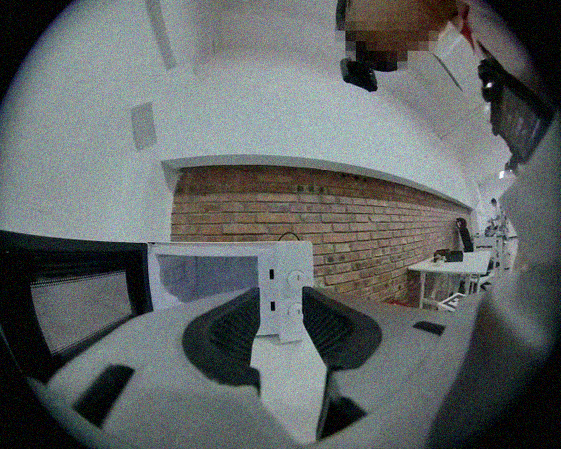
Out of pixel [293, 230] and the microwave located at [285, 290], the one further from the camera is pixel [293, 230].
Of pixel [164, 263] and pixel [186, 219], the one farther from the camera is pixel [186, 219].
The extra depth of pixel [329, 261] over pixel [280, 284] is 17 inches.
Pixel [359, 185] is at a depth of 31 inches.
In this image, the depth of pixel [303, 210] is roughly 28 inches.
